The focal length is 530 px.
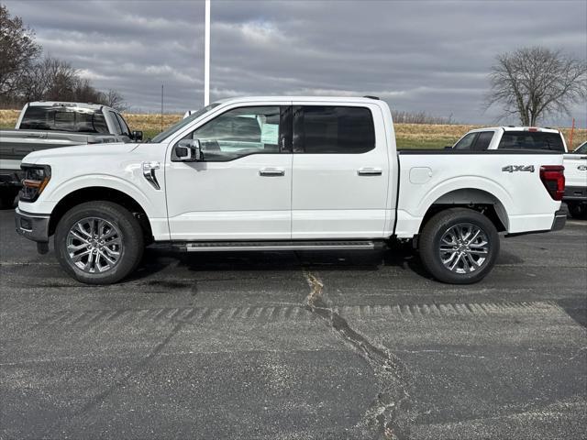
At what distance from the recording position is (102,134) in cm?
1072

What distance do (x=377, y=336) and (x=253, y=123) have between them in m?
2.63

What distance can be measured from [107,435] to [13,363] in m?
1.34

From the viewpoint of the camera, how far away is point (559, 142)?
37.8 feet

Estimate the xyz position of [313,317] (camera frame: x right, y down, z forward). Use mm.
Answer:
(182, 901, 4930)

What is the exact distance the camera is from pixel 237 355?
13.4 feet

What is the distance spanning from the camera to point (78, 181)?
5.53 metres

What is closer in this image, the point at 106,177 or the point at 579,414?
the point at 579,414

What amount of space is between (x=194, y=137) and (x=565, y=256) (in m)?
5.69

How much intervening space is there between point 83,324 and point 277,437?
2425mm

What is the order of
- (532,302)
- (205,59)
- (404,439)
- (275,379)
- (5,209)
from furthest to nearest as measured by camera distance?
(205,59) → (5,209) → (532,302) → (275,379) → (404,439)

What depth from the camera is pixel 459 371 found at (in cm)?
385

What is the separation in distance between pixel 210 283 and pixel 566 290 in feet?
13.1

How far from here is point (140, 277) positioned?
6.20 meters

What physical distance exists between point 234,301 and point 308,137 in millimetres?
1922

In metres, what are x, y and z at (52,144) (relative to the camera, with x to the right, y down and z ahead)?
(-4.17, -1.31, 9.24)

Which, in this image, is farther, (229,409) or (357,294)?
(357,294)

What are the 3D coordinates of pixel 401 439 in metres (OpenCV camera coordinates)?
(0.60, 1.23, 2.98)

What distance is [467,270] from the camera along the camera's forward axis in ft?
19.9

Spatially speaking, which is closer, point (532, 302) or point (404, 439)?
point (404, 439)

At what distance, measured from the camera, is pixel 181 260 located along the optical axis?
702 centimetres

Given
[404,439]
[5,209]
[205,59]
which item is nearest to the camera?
[404,439]

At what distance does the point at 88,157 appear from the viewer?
18.2ft
